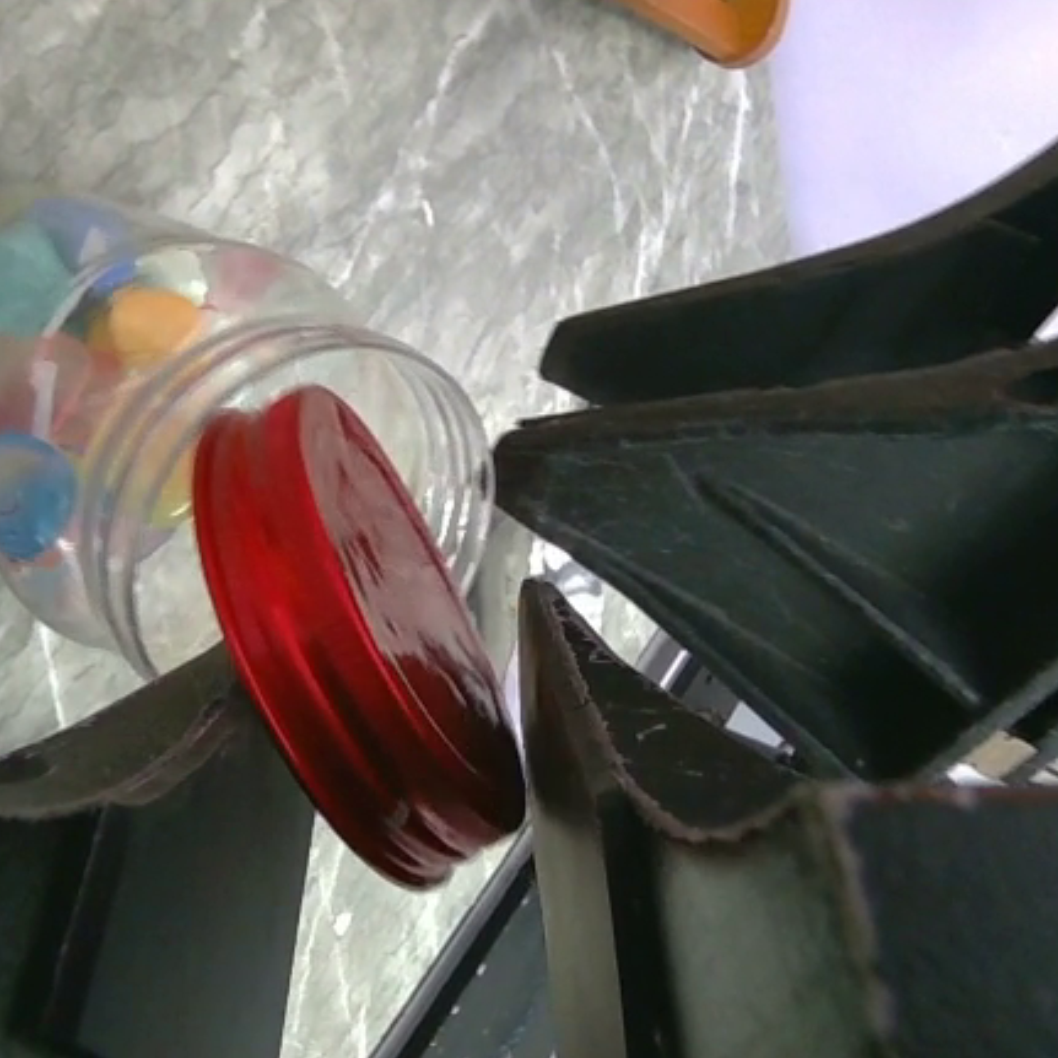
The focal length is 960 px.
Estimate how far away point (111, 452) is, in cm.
16.9
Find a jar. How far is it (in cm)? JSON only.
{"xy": [168, 349], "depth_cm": 17.5}
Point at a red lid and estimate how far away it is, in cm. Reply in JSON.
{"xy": [364, 668], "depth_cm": 9.6}
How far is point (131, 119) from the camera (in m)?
0.238
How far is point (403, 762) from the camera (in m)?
0.098
